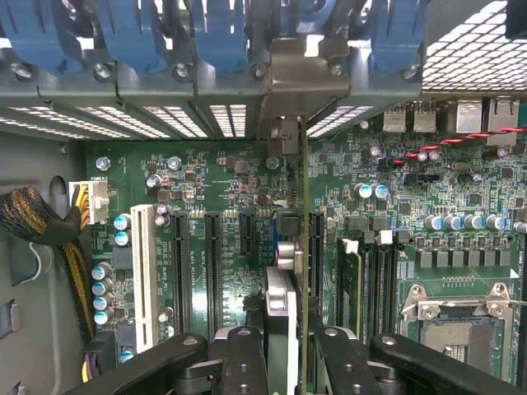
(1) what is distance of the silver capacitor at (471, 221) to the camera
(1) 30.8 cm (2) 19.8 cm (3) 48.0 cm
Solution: 2
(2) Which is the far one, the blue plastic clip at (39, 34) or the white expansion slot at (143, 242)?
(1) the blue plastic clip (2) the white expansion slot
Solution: 2
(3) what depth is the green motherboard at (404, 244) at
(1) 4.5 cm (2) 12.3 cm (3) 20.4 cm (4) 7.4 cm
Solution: 3
